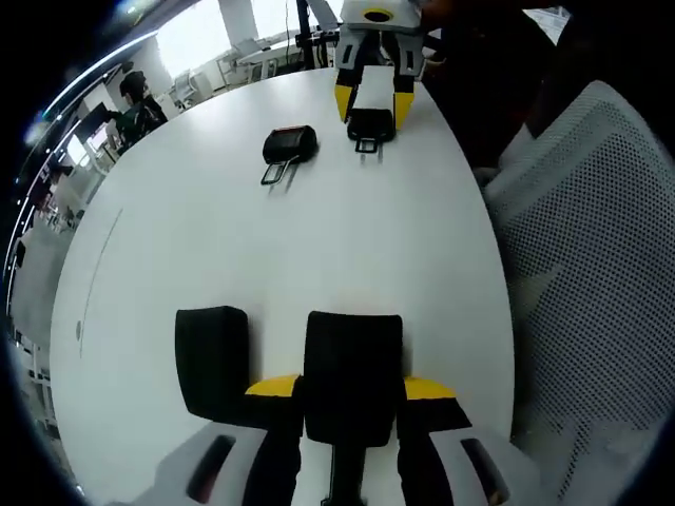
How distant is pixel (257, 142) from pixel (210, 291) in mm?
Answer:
approx. 191 mm
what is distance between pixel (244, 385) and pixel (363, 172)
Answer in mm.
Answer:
approx. 196 mm
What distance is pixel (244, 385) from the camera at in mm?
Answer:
approx. 117 mm
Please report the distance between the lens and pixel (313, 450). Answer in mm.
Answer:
approx. 105 mm
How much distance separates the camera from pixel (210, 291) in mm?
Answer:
approx. 155 mm
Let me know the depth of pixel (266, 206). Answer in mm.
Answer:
approx. 184 mm
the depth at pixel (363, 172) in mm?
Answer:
approx. 191 mm
